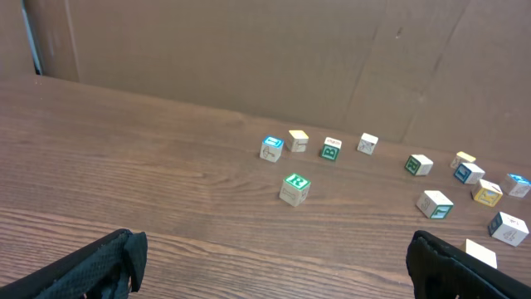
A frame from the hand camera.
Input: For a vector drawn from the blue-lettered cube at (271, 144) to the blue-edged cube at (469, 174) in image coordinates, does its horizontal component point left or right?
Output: Right.
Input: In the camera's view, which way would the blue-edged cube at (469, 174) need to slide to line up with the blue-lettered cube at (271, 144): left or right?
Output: Left.
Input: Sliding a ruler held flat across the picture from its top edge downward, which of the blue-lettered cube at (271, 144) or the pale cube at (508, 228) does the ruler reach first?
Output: The blue-lettered cube.
